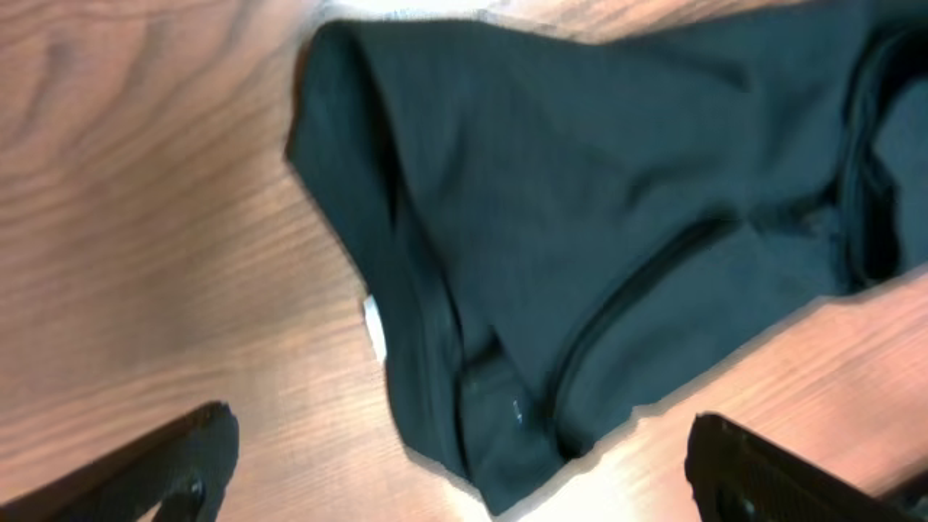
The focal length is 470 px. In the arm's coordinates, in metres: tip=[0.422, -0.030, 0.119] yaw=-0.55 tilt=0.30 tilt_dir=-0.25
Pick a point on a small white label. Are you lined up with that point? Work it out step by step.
Small white label: at (371, 313)
Where the gripper would land: (385, 242)
Gap right in the image ~ -0.007 m
Gap up in the image ~ -0.034 m
Image right, in the arm's axes = (cos(yaw), sin(yaw)) = (cos(-0.55), sin(-0.55)) = (0.853, -0.523)
Image up, in the arm's axes = (-sin(yaw), cos(yaw)) = (0.523, 0.853)
Move = gap right * image right + gap up * image up = -0.007 * (0.853, -0.523) + (-0.034) * (0.523, 0.853) = (-0.024, -0.025) m
Goal = tip + move = (0.422, -0.030) + (-0.024, -0.025) = (0.398, -0.055) m
Length of the move = sqrt((-0.024)**2 + (-0.025)**2) = 0.035 m
Lined up (within 0.02 m)? 0.035 >= 0.02, so no
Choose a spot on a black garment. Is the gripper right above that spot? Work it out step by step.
Black garment: at (598, 202)
Where the gripper would land: (385, 242)
Gap right in the image ~ 0.101 m
Gap up in the image ~ 0.013 m
Image right, in the arm's axes = (cos(yaw), sin(yaw)) = (cos(-0.55), sin(-0.55)) = (0.853, -0.523)
Image up, in the arm's axes = (-sin(yaw), cos(yaw)) = (0.523, 0.853)
Move = gap right * image right + gap up * image up = 0.101 * (0.853, -0.523) + 0.013 * (0.523, 0.853) = (0.093, -0.042) m
Goal = tip + move = (0.422, -0.030) + (0.093, -0.042) = (0.515, -0.072) m
Length of the move = sqrt(0.093**2 + (-0.042)**2) = 0.102 m
Lined up (within 0.02 m)? 0.102 >= 0.02, so no
